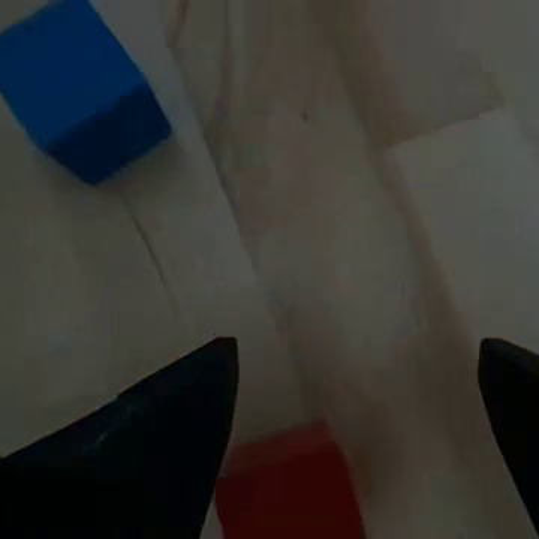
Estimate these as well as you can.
**Question:** In the eye-in-hand camera, how far vertically is the small blue block @ column 60, row 68 from the gripper's approach line?
**Answer:** Up 6.1 centimetres.

